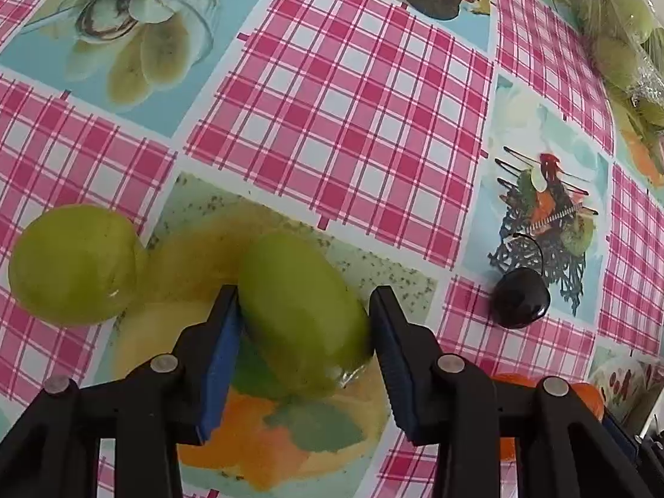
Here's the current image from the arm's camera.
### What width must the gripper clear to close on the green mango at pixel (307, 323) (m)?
about 0.033 m

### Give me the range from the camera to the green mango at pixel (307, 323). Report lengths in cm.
about 9.8 cm

